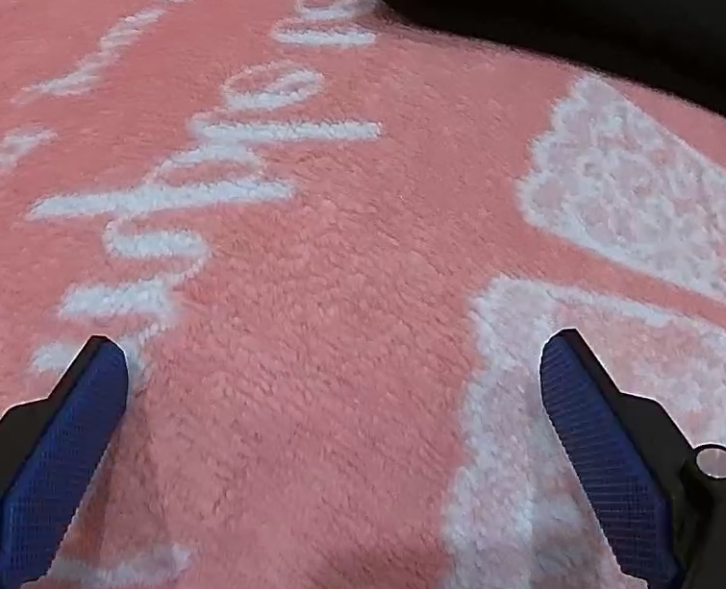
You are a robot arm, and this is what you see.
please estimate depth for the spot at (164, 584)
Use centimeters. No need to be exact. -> 11 cm
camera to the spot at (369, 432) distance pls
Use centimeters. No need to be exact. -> 12 cm
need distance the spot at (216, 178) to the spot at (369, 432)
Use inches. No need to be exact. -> 3 in
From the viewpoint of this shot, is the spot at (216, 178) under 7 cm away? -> no
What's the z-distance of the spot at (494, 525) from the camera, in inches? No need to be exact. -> 5 in
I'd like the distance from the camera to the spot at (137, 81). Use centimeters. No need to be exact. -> 16 cm
